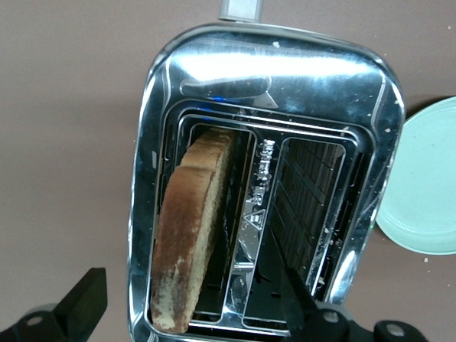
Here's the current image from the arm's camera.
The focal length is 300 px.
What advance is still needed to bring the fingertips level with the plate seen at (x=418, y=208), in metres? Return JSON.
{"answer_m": 0.208}
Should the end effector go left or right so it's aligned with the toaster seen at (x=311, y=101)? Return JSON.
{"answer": "right"}
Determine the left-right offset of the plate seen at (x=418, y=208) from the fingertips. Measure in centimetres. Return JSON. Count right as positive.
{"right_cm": 26.9}
